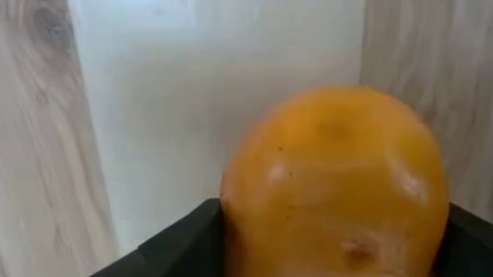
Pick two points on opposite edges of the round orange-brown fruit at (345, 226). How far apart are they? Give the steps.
True size ≈ 5.0 cm
Edge pixels: (227, 226), (445, 226)
Apparent size = 445 - 227 = 218 px
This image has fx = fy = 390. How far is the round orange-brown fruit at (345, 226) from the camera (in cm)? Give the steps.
Distance from the camera = focal length × true size / apparent size = 390 × 5.0 / 218 = 8.9 cm
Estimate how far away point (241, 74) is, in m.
0.13
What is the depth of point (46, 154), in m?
0.13
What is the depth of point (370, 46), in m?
0.12
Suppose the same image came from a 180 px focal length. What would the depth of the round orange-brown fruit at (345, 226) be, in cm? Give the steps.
Distance from the camera = focal length × true size / apparent size = 180 × 5.0 / 218 = 4.1 cm
